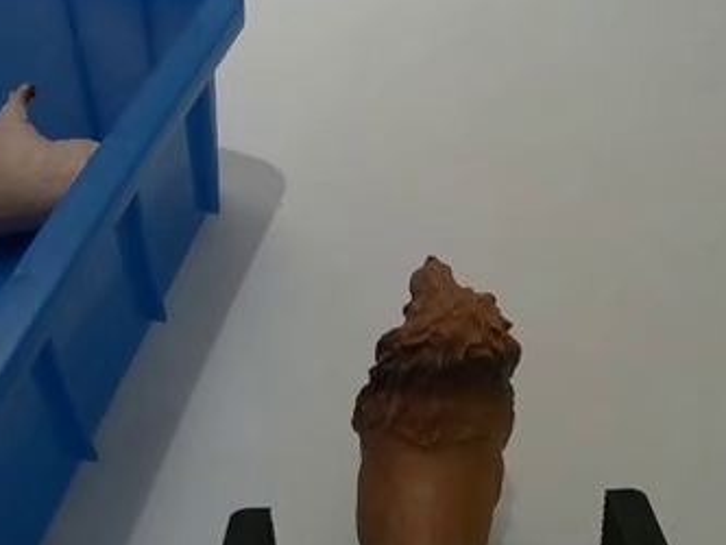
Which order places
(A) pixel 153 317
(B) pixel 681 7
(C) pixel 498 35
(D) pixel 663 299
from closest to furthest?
(A) pixel 153 317 → (D) pixel 663 299 → (C) pixel 498 35 → (B) pixel 681 7

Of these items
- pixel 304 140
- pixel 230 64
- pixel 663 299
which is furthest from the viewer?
pixel 230 64

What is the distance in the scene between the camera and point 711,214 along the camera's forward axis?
305 mm

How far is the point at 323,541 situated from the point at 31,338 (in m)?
0.090

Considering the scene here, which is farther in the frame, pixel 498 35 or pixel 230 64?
pixel 498 35

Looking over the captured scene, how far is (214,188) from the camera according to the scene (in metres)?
0.281

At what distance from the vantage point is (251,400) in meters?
0.241

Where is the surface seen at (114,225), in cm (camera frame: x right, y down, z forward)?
(-5.9, -1.1, 20.8)

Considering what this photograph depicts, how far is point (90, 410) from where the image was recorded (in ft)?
0.726

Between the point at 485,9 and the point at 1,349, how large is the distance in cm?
28.8

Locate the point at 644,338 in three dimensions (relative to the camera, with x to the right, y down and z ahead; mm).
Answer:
(88, 21, 264)

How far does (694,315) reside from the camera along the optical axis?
272 millimetres

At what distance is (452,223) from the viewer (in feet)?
0.964

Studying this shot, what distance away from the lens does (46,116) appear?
11.54 inches

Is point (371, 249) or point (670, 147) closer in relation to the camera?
point (371, 249)

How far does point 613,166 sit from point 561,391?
0.358 feet

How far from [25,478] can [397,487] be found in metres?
0.085

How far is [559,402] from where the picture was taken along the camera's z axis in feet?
0.808

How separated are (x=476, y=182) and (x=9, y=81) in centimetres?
15.9

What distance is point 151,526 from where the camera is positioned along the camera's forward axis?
214 millimetres

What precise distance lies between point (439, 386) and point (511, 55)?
9.16 inches

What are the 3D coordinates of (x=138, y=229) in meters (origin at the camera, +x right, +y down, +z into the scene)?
(-0.056, -0.010, 0.219)

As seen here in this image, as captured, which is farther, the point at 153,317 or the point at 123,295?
the point at 153,317
